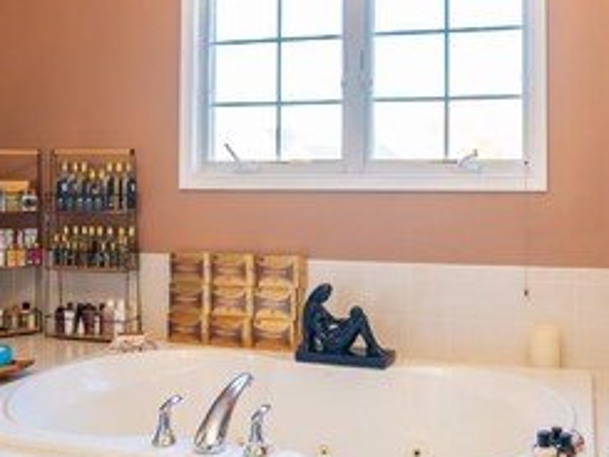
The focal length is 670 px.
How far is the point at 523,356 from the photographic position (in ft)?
7.80

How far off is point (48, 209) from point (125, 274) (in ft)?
1.55

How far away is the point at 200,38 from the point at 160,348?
4.15ft

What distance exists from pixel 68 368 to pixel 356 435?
1.03m

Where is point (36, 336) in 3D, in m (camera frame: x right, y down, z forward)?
(-1.11, 0.44, 3.08)

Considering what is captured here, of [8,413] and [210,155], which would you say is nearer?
[8,413]

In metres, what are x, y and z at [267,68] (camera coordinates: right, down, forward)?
(-0.14, -0.68, 2.79)

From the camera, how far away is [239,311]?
2735mm

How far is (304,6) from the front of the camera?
2690mm

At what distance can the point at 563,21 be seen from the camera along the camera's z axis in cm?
223

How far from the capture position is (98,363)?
2586 mm

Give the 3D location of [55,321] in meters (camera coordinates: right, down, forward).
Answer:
(-1.02, 0.37, 3.05)

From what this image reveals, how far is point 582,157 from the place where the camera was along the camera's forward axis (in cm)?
225

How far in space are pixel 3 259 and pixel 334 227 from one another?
137 cm

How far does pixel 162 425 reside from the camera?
1.83 meters

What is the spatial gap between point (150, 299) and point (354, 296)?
89cm

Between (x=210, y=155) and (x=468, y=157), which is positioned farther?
(x=210, y=155)

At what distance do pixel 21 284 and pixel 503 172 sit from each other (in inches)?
84.9

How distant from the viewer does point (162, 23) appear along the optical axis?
2836 millimetres

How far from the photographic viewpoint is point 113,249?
9.54ft

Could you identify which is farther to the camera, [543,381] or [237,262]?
[237,262]
